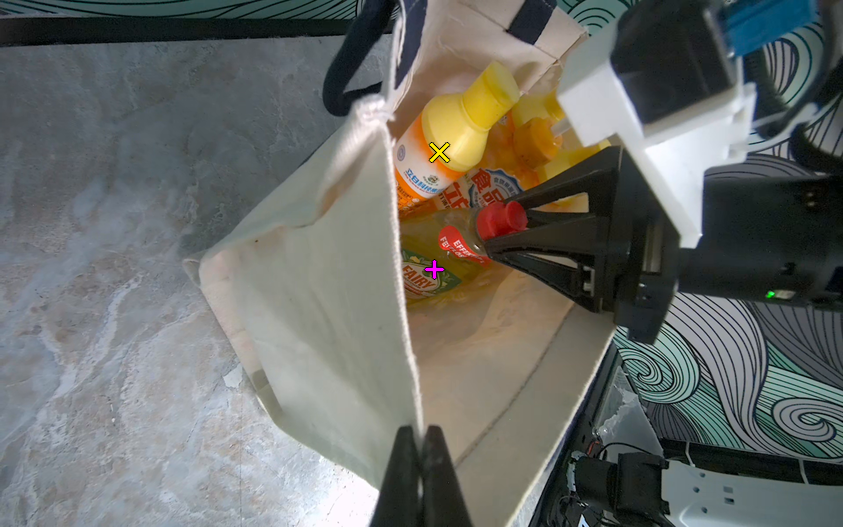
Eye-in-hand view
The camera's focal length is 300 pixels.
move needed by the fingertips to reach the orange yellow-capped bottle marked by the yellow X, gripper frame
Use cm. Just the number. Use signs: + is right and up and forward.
[+1.7, +6.2, +16.8]
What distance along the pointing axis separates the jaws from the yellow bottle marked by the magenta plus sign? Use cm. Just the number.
17.3
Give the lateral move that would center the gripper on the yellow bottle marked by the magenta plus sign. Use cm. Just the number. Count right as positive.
+1.7
